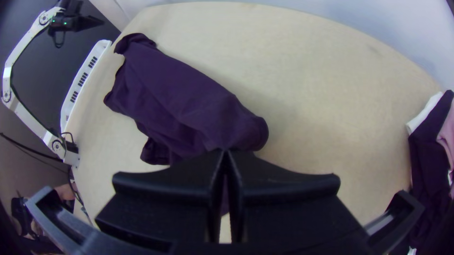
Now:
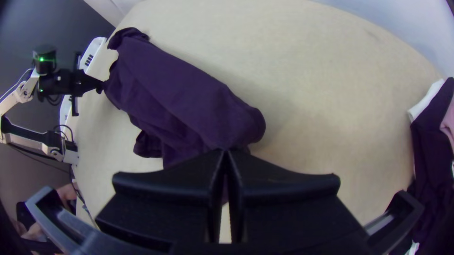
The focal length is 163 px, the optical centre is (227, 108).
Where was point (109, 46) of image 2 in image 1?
[115, 51]
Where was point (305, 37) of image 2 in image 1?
[310, 51]
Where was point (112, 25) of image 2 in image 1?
[118, 29]
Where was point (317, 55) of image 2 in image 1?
[321, 70]
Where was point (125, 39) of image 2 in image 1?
[132, 44]
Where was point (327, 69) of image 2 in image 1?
[330, 83]
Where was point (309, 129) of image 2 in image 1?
[312, 141]
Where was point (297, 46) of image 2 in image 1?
[302, 61]
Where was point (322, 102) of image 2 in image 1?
[325, 115]
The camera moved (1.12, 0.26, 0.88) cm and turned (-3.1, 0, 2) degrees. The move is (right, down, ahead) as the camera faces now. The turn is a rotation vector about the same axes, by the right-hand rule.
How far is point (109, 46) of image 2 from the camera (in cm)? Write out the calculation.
In image 1: (115, 51)
Lens distortion: too large to triangulate
Depth ≈ 35.7 cm
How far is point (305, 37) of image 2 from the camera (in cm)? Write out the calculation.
In image 1: (310, 51)
Lens distortion: too large to triangulate
Depth ≈ 23.0 cm
